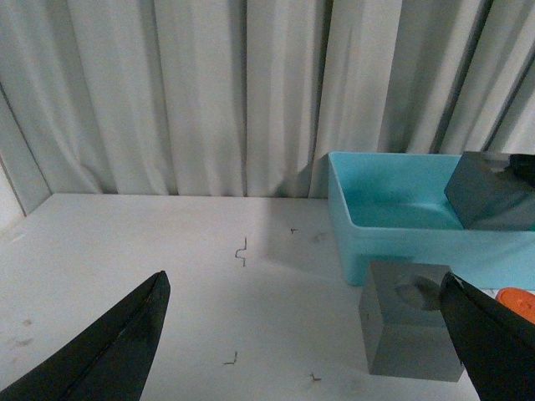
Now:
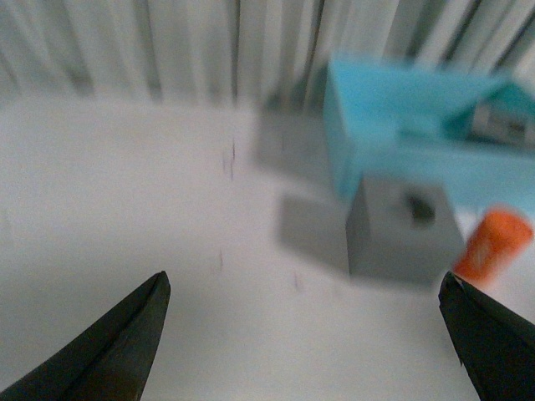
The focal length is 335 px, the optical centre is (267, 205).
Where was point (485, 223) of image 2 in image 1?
moved
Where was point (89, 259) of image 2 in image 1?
hidden
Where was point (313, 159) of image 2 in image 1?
[322, 245]
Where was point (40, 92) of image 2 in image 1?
[68, 194]
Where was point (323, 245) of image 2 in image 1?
[337, 333]
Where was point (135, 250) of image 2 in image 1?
hidden
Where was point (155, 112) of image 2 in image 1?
[171, 207]
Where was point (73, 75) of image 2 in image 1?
[100, 178]
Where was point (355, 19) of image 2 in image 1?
[349, 121]
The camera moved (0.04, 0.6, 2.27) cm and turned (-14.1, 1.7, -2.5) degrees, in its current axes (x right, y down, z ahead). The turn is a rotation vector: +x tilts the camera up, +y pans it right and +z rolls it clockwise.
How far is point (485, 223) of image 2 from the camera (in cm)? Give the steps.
In image 1: it moved, so can't triangulate
Depth ≈ 32.9 cm
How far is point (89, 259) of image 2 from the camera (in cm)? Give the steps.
In image 1: hidden, so can't triangulate
Depth ≈ 39.4 cm
